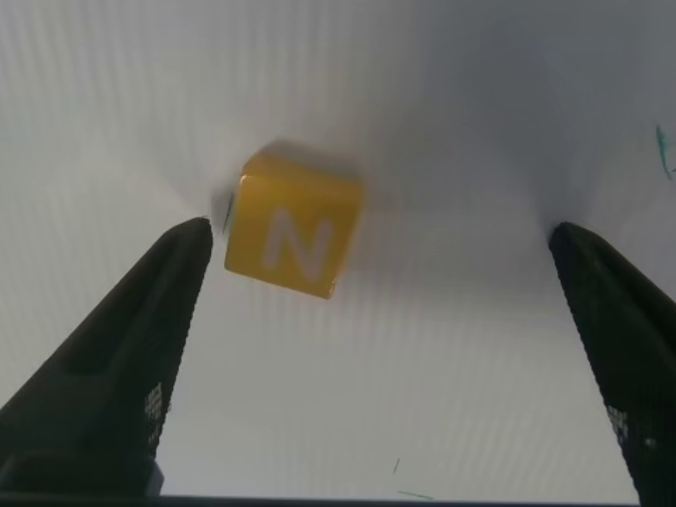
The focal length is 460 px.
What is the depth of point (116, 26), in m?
0.108
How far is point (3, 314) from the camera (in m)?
0.155
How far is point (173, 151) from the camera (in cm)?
12.2
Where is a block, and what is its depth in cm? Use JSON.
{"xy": [297, 204], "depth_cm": 10.8}
